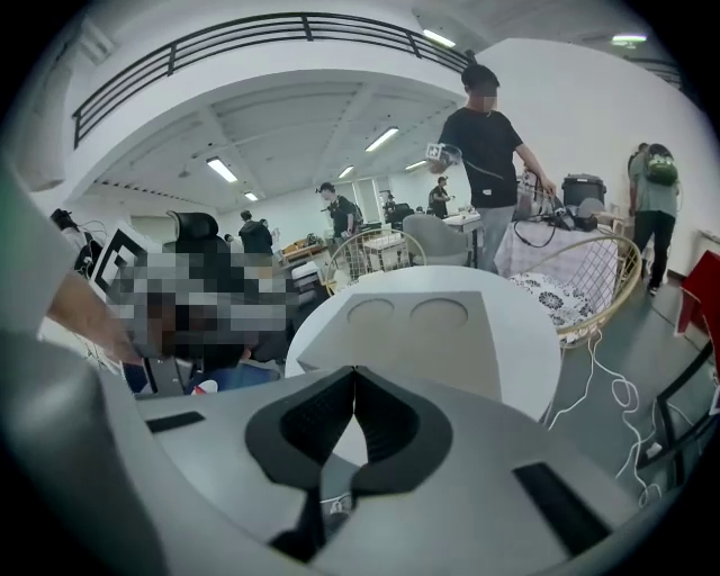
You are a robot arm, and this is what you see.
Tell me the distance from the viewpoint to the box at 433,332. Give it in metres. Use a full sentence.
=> Measured from the camera, the box at 433,332 is 0.20 metres away.
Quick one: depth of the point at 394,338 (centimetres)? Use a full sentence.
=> The point at 394,338 has a depth from the camera of 21 centimetres.
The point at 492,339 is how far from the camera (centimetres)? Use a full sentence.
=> In this image, the depth of the point at 492,339 is roughly 16 centimetres.
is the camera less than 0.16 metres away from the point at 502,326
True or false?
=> false
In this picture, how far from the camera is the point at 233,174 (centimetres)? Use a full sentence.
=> The z-distance from the camera to the point at 233,174 is 239 centimetres.
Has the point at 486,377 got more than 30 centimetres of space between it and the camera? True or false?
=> false
